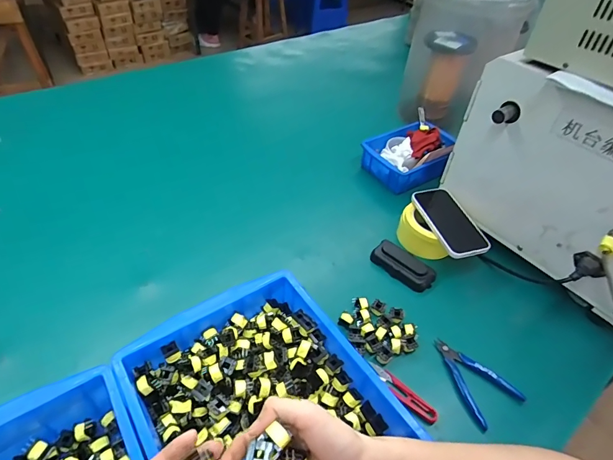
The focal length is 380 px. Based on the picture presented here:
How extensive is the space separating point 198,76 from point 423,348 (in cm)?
101.9

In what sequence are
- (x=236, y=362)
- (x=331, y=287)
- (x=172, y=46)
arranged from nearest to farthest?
(x=236, y=362) < (x=331, y=287) < (x=172, y=46)

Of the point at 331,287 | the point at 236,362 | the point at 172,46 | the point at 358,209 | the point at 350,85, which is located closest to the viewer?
the point at 236,362

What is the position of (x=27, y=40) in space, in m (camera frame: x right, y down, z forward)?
(-1.391, -0.944, 1.905)

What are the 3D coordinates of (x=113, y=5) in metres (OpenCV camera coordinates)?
(-1.131, -1.320, 2.244)

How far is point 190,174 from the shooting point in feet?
2.675

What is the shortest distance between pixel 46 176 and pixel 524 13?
95.5 cm

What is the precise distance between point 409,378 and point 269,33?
2.446 meters

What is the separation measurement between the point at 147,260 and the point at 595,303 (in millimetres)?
768

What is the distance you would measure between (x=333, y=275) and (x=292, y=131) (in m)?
0.606

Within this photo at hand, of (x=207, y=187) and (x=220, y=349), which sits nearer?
(x=220, y=349)

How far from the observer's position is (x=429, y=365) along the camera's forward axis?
52.1 centimetres

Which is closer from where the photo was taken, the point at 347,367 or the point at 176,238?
the point at 347,367

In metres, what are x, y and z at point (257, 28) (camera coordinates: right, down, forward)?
(-0.310, -1.271, 2.414)

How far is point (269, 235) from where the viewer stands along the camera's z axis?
2.508ft

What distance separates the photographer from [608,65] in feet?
1.420

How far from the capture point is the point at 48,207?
28.09 inches

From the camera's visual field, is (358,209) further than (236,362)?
Yes

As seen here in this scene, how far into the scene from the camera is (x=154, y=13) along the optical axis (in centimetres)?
233.5

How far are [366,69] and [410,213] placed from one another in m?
0.614

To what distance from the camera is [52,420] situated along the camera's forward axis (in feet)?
1.335

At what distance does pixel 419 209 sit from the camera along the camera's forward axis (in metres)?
0.650

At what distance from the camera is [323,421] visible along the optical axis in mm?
303
